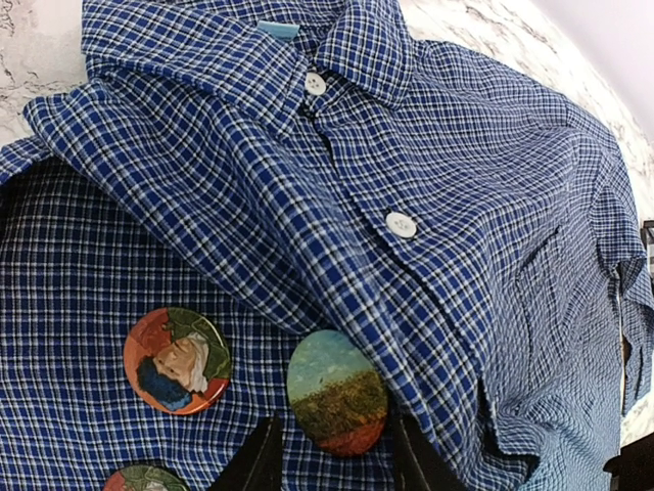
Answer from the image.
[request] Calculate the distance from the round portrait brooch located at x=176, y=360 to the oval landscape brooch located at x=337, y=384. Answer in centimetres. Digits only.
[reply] 7
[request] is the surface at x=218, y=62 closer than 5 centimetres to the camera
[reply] Nope.
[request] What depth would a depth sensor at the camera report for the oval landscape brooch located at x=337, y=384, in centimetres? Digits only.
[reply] 9
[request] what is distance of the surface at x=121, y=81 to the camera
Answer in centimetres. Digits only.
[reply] 11
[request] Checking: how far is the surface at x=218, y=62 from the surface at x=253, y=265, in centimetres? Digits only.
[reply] 8
